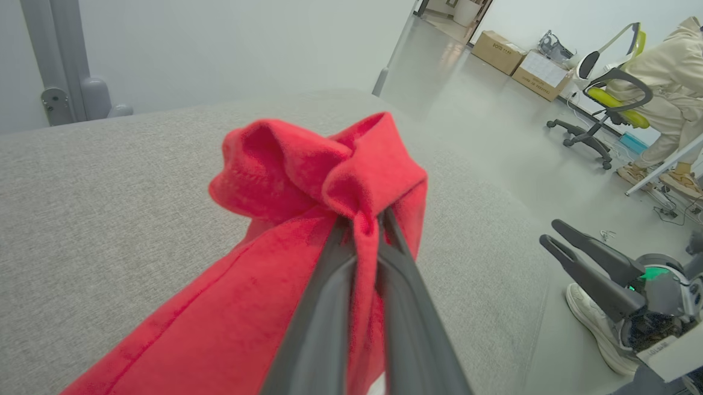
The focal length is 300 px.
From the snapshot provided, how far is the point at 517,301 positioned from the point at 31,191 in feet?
1.478

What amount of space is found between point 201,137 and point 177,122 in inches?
1.22

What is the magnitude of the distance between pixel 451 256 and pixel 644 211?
2.144 metres

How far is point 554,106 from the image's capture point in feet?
8.487

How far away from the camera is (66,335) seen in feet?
0.506

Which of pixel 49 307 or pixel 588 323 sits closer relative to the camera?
pixel 49 307

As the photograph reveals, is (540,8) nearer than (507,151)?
No

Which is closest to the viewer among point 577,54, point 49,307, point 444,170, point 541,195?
point 49,307

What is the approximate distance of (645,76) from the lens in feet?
5.105

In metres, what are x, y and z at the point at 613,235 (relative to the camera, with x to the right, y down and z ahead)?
(1.249, 0.183, 1.342)

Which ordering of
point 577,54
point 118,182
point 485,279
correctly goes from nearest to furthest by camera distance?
point 118,182, point 485,279, point 577,54

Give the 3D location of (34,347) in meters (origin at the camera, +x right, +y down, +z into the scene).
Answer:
(-0.166, 0.079, 0.145)

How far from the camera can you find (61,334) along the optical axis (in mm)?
153

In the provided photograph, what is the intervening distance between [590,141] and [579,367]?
1.820 metres

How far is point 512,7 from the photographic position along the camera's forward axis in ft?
8.895

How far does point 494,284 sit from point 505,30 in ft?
10.932

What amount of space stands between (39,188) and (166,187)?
0.080m

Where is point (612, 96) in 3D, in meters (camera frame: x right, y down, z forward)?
(1.592, -0.615, 1.697)

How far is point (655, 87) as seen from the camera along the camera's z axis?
1.544 meters

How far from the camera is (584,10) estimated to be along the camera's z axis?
7.760 ft

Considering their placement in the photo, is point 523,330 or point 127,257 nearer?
point 127,257

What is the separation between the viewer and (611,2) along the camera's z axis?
222.9cm

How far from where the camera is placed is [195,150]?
11.42 inches
